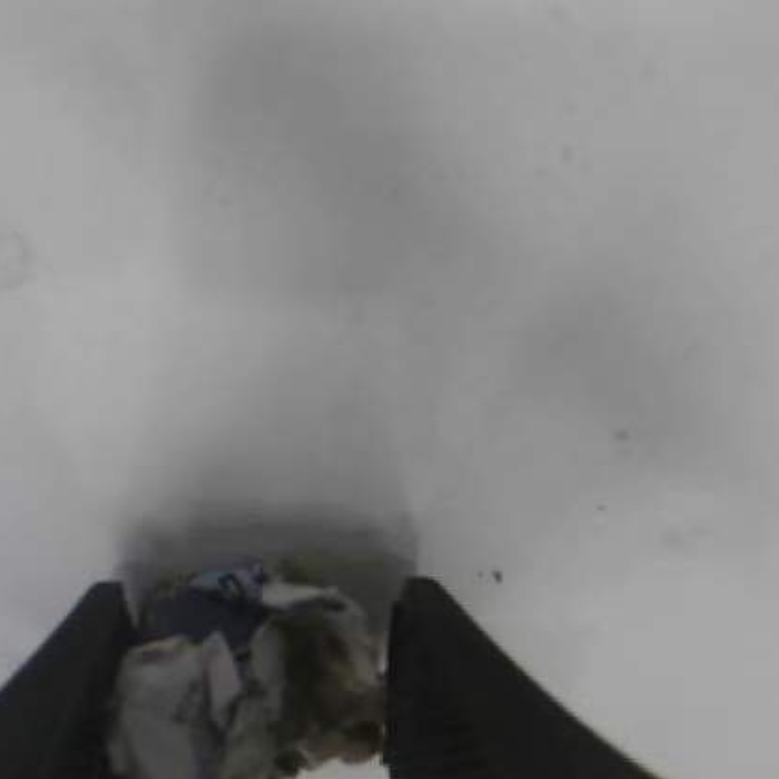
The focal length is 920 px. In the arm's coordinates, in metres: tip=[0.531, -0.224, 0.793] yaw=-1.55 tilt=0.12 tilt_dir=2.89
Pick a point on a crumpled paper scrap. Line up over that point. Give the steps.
Crumpled paper scrap: pixel (235, 704)
Spot straight below the gripper: (257, 607)
Gap right in the image: about -0.002 m
Gap up in the image: about 0.003 m
Image right, in the arm's axes = (cos(yaw), sin(yaw)) = (cos(-1.55), sin(-1.55)) = (0.021, -1.000)
Image up, in the arm's axes = (-sin(yaw), cos(yaw)) = (1.000, 0.021)
Move = gap right * image right + gap up * image up = -0.002 * (0.021, -1.000) + 0.003 * (1.000, 0.021) = (0.003, 0.002) m
New position = tip + move = (0.531, -0.224) + (0.003, 0.002) = (0.534, -0.222) m
Length of the move = sqrt(0.003^2 + 0.002^2) = 0.004 m
Lined up to begin with (within 0.02 m)? 0.004 < 0.02, so yes
